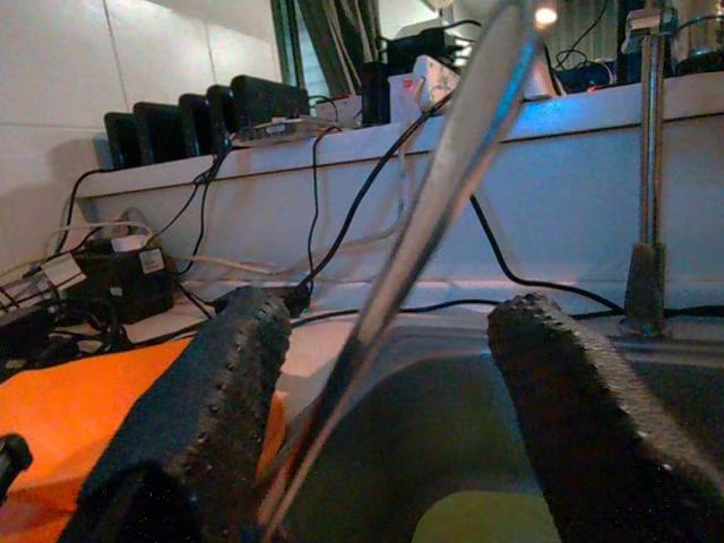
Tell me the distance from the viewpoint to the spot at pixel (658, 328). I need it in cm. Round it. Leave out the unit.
43
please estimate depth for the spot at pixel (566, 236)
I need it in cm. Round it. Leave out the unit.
49
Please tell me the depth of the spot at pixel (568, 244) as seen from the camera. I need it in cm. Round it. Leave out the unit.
49
